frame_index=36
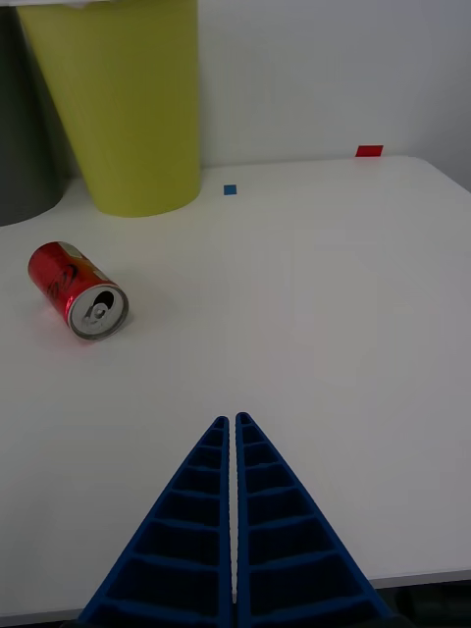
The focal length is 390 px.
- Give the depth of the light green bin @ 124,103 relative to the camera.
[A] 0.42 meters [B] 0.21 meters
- A
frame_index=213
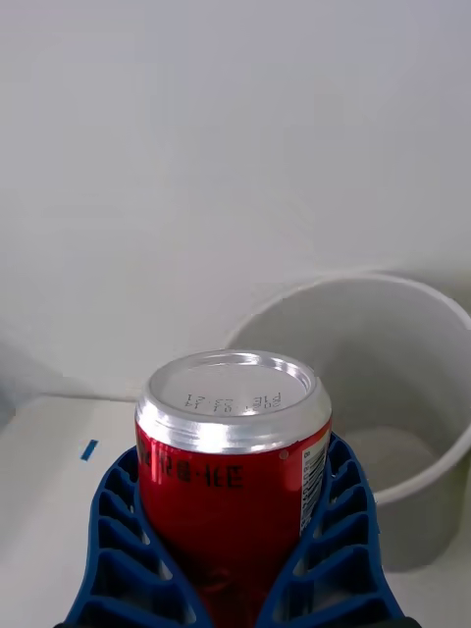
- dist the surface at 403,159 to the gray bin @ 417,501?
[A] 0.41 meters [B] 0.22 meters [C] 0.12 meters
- B
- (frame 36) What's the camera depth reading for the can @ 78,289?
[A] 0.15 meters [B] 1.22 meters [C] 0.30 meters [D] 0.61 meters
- C
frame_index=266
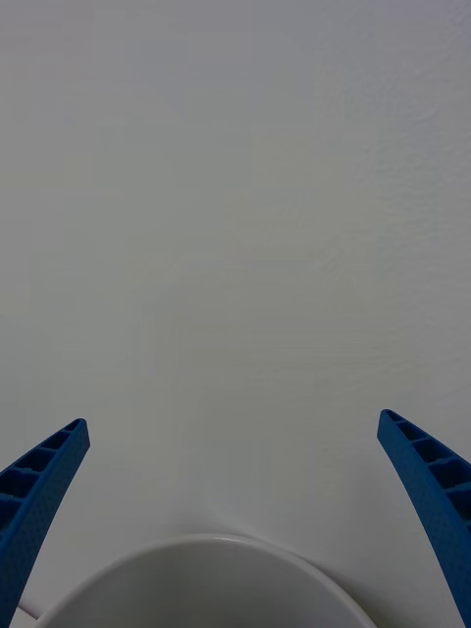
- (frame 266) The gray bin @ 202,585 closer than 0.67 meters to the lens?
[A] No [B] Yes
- B
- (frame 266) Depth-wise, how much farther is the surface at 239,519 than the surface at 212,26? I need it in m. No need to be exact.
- 0.06 meters.
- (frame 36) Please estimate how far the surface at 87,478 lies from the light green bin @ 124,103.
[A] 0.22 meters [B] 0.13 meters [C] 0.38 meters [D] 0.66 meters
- C
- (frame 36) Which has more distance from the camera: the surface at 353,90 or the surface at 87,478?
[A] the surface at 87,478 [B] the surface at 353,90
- B
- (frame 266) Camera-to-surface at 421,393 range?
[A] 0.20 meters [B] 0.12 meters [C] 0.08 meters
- A
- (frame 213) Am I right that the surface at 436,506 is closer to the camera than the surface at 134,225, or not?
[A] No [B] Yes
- B
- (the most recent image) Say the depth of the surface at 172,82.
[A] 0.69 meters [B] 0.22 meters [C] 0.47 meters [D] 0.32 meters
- B
